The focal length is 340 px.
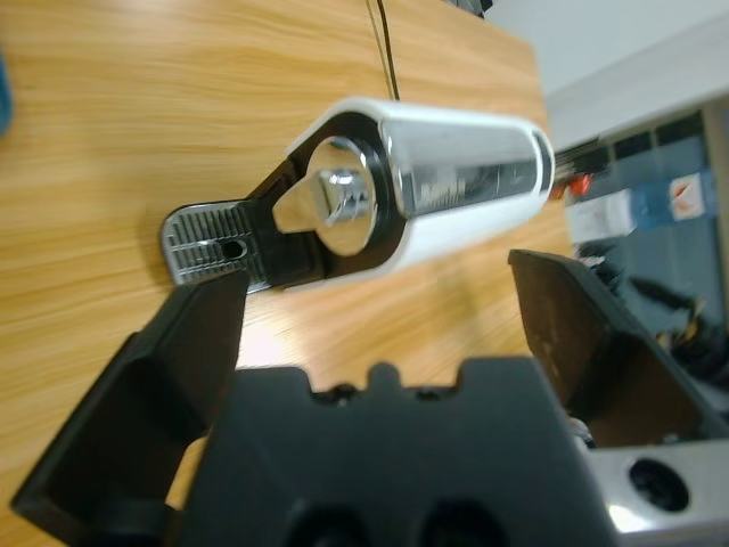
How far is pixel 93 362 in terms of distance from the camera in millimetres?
249

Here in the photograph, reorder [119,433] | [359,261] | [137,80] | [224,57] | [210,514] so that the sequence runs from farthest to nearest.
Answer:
[224,57] → [137,80] → [359,261] → [119,433] → [210,514]

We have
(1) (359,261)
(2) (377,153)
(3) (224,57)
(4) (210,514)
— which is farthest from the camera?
(3) (224,57)

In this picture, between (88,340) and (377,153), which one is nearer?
(377,153)

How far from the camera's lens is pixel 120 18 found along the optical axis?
10.72 inches

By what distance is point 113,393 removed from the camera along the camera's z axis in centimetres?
6.6

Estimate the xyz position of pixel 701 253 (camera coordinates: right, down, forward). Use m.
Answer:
(1.797, -0.229, 1.813)

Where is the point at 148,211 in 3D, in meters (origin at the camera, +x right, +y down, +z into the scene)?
(-0.186, -0.070, 0.280)

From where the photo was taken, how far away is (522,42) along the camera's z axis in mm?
826

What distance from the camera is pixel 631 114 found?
177.6cm

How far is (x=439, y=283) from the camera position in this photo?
0.536m

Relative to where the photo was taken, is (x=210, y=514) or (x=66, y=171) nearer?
(x=210, y=514)

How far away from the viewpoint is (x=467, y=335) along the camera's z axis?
0.580m

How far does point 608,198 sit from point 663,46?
2.520 ft

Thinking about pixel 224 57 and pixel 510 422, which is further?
pixel 224 57

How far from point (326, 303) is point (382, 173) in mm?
230

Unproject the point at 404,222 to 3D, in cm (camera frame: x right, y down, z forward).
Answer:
(1.8, -4.1, 19.0)

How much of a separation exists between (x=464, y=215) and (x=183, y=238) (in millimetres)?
218

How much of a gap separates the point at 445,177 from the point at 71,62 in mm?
300

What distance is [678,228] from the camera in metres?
1.850

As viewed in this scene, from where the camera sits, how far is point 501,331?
657 millimetres

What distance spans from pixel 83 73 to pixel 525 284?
35.3 cm

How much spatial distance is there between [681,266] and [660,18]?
1.274m
